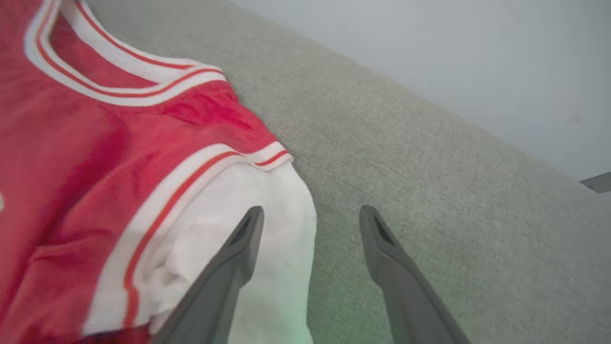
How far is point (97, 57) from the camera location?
0.218 m

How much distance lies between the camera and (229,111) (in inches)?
7.69

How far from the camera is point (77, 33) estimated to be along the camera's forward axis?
231 mm
